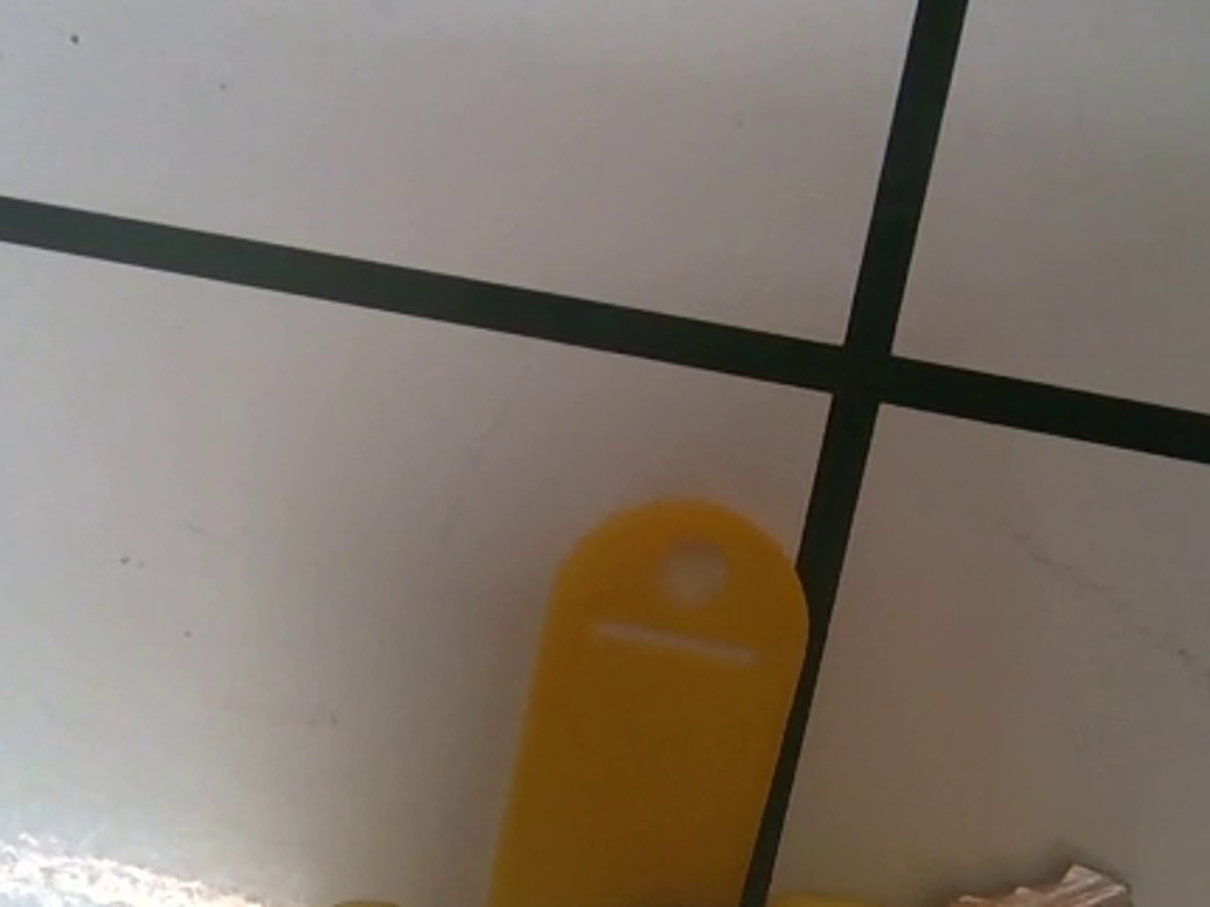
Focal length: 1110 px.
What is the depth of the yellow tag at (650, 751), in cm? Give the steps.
Actual size: about 2.2 cm
Endpoints: (525, 725), (767, 776)
Size in pixels = sqrt((767 - 525)^2 + (776 - 725)^2) = 247 px
Distance from the camera = focal length * actual size / size in pixels = 1110 * 2.2 / 247 = 9.9 cm
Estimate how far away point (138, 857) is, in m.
0.107
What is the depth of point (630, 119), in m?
0.092
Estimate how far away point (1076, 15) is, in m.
0.087
